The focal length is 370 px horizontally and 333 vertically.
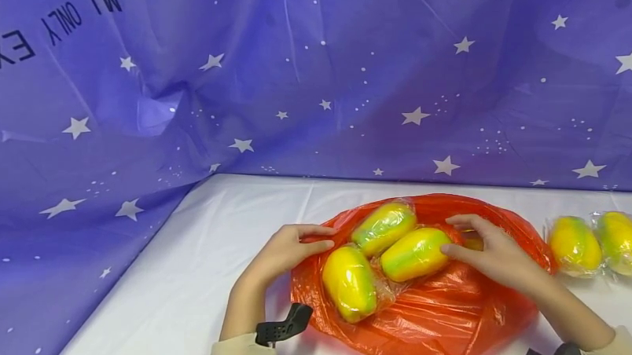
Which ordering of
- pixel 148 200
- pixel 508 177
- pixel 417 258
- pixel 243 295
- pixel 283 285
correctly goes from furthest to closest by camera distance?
pixel 148 200
pixel 508 177
pixel 283 285
pixel 417 258
pixel 243 295

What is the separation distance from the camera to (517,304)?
412 millimetres

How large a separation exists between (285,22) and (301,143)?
235 millimetres

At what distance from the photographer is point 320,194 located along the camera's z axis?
0.720 meters

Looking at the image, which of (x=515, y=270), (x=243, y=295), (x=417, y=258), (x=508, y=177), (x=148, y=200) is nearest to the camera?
(x=515, y=270)

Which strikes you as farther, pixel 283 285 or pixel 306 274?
pixel 283 285

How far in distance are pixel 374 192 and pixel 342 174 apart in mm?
73

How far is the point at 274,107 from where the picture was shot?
628 mm

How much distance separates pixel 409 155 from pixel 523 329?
33.8 centimetres

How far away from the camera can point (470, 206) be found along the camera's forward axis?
541 mm

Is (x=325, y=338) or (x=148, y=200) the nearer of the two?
(x=325, y=338)

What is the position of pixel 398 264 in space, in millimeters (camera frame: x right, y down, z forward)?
(115, 135, 507)

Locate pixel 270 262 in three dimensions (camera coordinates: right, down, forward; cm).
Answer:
(-5.5, 11.7, 48.3)

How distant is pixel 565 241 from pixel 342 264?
1.038 feet

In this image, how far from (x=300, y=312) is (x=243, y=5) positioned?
1.483ft

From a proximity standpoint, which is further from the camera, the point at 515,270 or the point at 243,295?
the point at 243,295

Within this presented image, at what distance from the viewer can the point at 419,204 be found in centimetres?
56.9

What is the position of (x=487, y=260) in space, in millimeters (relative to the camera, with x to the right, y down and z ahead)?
(191, 105, 391)

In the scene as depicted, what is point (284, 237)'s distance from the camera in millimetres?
517

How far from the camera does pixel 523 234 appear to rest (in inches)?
19.25

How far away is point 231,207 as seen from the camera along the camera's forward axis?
728mm

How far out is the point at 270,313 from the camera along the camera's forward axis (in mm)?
548

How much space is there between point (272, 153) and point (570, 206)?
0.557m
